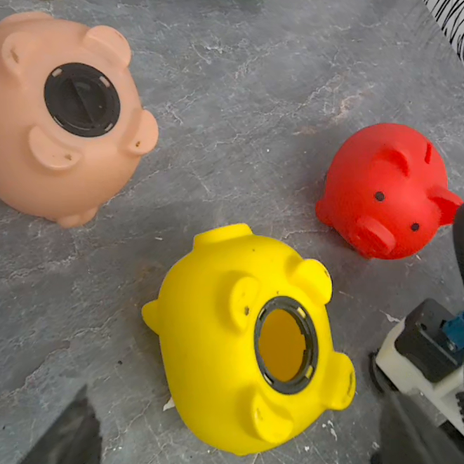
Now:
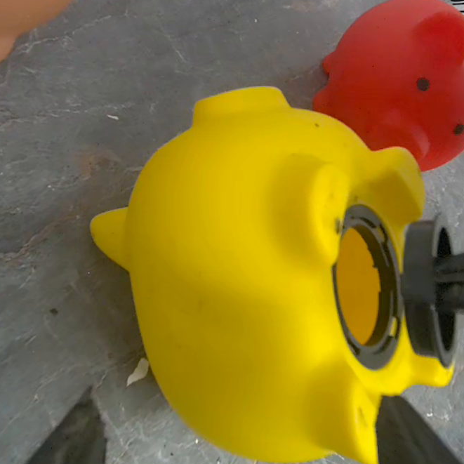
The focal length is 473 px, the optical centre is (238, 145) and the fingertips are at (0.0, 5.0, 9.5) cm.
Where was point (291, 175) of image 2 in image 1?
[226, 283]
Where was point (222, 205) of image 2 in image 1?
[193, 299]
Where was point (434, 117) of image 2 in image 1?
[393, 219]
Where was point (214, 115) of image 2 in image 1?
[204, 243]
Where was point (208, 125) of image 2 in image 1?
[199, 251]
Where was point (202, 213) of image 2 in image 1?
[184, 303]
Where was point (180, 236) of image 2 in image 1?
[175, 318]
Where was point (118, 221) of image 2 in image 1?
[154, 308]
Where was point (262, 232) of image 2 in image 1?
[212, 316]
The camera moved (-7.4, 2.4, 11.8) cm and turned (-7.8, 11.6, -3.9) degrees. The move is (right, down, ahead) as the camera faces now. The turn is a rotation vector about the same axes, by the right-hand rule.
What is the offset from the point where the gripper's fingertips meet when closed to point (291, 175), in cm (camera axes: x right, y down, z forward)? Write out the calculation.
In image 1: (226, 283)
Lens distortion: small
With the camera's turn undone = (226, 283) rotated by (7.8, -11.6, 3.9) degrees = (123, 214)
Disparity in x = 123 - 291 = -168 px
Pixels from centre = 123 - 238 = -115 px
Depth = (focal length * move right - pixels from centre * move ahead) / disparity = (473 * (-7.4) - (-115) * 11.8) / (-168) = (-3500.2 - (-1357)) / (-168) = -2143.2 / (-168) = 12.8 cm
Right of the camera = (x - centre x) * depth / focal length = (291 - 238) * 12.8 / 473 = 1.4 cm
Down from the camera = (y - centre y) * depth / focal length = (175 - 145) * 12.8 / 473 = 0.8 cm
From the fingertips = (right, down, depth) - fingertips = (1.4, 0.8, 12.8) - (0.0, 5.0, 9.5) = (1.4, -4.2, 3.3) cm
Between the fingers? no
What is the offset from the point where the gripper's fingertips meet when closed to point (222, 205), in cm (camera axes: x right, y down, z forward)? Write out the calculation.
In image 1: (193, 299)
Lens distortion: small
With the camera's turn undone = (193, 299) rotated by (7.8, -11.6, 3.9) degrees = (88, 228)
Disparity in x = 88 - 222 = -134 px
Pixels from centre = 88 - 238 = -150 px
Depth = (focal length * move right - pixels from centre * move ahead) / disparity = (473 * (-7.4) - (-150) * 11.8) / (-134) = (-3500.2 - (-1770)) / (-134) = -1730.2 / (-134) = 12.9 cm
Right of the camera = (x - centre x) * depth / focal length = (222 - 238) * 12.9 / 473 = -0.4 cm
Down from the camera = (y - centre y) * depth / focal length = (205 - 145) * 12.9 / 473 = 1.6 cm
From the fingertips = (right, down, depth) - fingertips = (-0.4, 1.6, 12.9) - (0.0, 5.0, 9.5) = (-0.4, -3.4, 3.4) cm
Between the fingers? no
